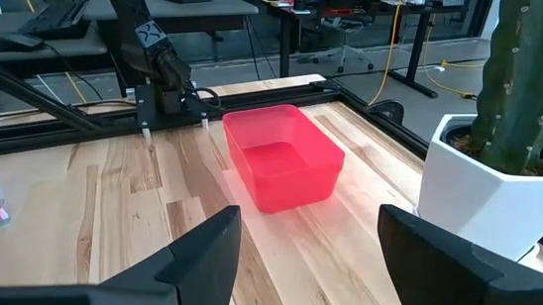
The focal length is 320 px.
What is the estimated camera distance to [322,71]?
3.507m

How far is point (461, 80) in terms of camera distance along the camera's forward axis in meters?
3.391

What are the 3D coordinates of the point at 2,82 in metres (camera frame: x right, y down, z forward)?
(-0.402, -0.104, 0.498)

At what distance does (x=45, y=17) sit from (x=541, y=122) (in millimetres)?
1232

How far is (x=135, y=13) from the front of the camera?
50.0 cm

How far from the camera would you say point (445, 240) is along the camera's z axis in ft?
0.245

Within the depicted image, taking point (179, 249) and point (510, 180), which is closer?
point (179, 249)

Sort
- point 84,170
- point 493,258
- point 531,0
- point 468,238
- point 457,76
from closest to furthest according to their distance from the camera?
1. point 493,258
2. point 531,0
3. point 468,238
4. point 84,170
5. point 457,76

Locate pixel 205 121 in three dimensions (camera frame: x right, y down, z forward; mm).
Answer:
(-123, -58, 615)

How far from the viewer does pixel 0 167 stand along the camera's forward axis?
1.653 feet

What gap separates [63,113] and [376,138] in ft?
1.786

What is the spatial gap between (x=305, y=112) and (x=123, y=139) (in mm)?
354

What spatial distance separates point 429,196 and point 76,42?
0.963 metres

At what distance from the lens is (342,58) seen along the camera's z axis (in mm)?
3639

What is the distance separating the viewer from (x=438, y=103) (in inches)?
112.96

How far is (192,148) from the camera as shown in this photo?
0.555 meters

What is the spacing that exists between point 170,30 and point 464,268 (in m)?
0.989

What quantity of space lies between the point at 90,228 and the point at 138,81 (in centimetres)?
65.7

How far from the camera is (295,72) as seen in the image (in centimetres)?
347.3

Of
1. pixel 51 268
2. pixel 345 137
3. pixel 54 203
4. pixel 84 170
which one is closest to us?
pixel 51 268

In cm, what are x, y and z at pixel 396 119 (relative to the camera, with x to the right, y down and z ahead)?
(25.5, -6.7, 64.6)

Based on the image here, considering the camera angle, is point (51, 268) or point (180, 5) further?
point (180, 5)

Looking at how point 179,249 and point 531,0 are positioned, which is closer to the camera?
point 179,249
